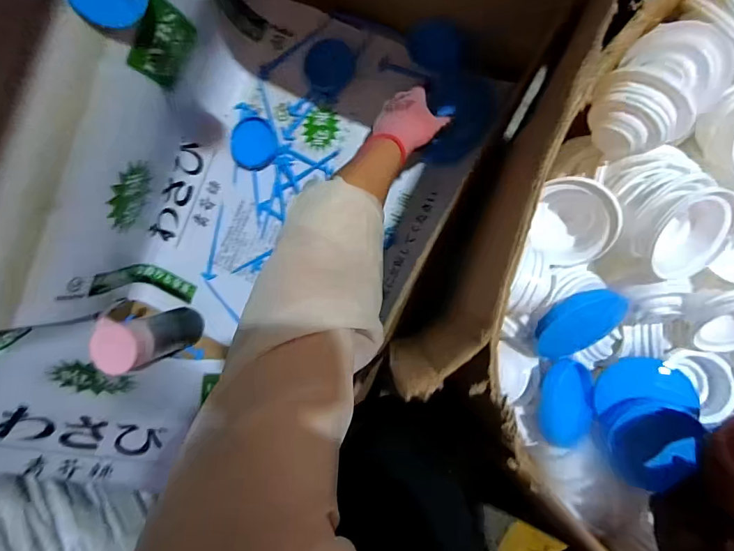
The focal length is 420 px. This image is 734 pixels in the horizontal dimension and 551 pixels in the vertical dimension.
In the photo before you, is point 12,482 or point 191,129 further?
point 191,129

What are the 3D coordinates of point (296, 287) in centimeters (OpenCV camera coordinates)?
(-5.4, 0.9, 31.0)

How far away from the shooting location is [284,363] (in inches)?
9.94

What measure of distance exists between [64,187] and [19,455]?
298 millimetres

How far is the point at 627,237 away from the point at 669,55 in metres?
0.134

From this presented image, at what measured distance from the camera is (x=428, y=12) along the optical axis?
58.3cm

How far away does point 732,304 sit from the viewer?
0.376 metres

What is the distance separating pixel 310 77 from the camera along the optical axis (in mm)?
668

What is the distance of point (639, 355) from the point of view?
43.3 centimetres

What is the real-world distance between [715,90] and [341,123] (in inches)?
18.41

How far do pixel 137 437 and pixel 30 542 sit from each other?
0.134m

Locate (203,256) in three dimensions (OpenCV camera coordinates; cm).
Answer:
(-29.0, -3.4, 71.4)

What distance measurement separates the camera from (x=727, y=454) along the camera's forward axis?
317mm

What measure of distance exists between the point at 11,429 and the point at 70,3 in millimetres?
448

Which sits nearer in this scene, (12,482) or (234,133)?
(12,482)

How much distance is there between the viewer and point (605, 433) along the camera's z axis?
412 millimetres

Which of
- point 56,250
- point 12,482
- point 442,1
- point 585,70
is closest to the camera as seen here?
point 585,70

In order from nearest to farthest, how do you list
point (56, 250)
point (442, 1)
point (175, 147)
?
point (56, 250) → point (442, 1) → point (175, 147)

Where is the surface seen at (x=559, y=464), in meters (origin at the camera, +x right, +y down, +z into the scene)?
(0.183, 0.183, 0.421)

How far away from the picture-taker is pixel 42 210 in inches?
18.83

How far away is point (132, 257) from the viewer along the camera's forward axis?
0.628m

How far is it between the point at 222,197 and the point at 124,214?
0.546 ft

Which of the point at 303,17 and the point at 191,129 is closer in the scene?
the point at 191,129
